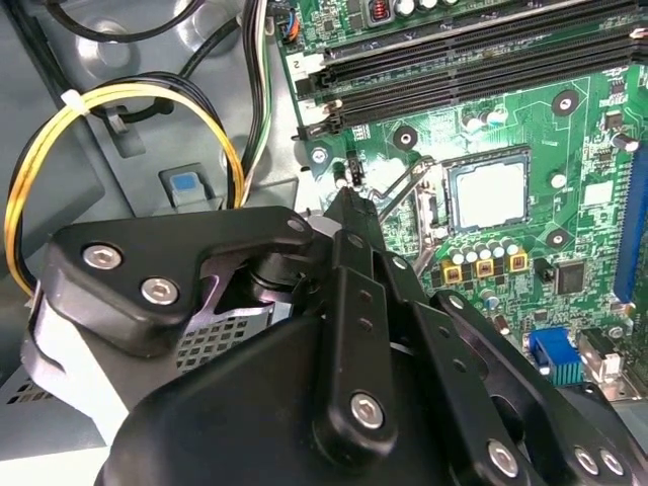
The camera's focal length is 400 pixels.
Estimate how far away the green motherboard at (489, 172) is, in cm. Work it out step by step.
Actual size: about 16.4 cm
Edge pixels: (313, 172), (634, 172)
Size in pixels = 634 - 313 = 321 px
Distance from the camera = focal length * actual size / size in pixels = 400 * 16.4 / 321 = 20.4 cm
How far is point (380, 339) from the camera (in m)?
0.084
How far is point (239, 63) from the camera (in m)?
0.192
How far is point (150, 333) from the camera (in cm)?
7.0
